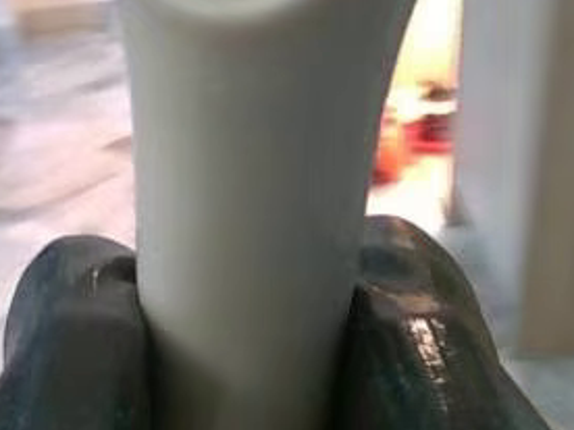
point (310, 158) camera distance (centimetres): 6.8
point (206, 314) observed depth (centimetres): 7.4
straight-line distance point (310, 158) to point (233, 86) (centimetres): 0.9
distance camera to point (119, 302) (centimetres): 7.8
camera depth of point (148, 341) (centimetres): 7.8
